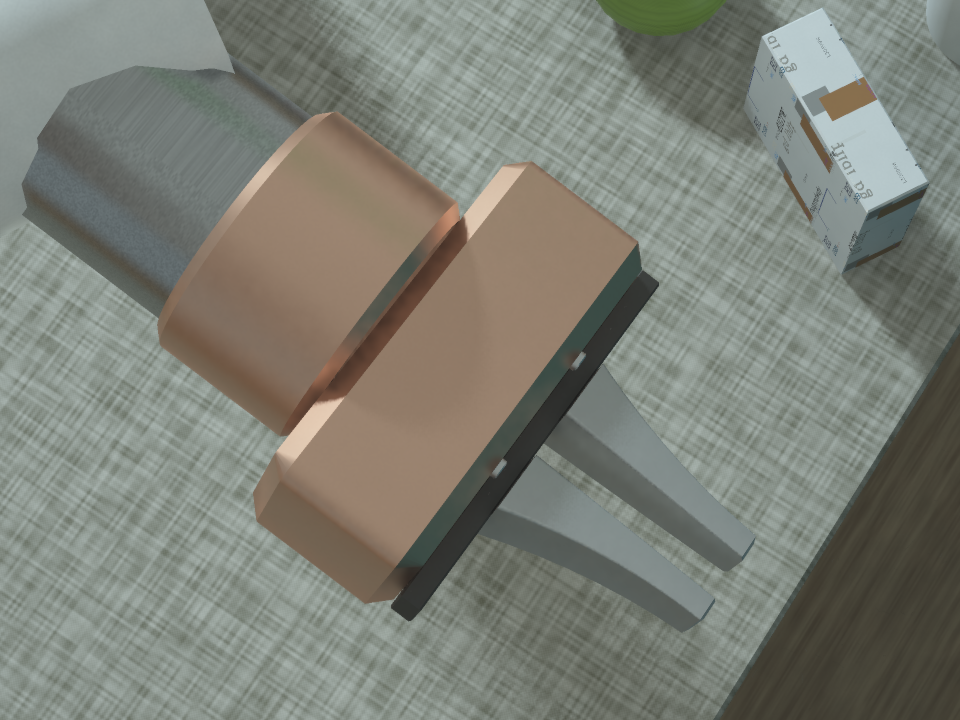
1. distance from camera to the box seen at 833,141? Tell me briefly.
35.8 inches, roughly.
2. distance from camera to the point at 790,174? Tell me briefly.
38.2 inches, roughly.
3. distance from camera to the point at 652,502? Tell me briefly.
22.3 inches, roughly.
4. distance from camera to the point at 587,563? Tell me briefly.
22.0 inches, roughly.
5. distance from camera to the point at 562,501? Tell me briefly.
21.7 inches, roughly.
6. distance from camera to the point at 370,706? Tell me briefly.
36.1 inches, roughly.
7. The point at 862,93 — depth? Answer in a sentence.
The depth is 36.0 inches.
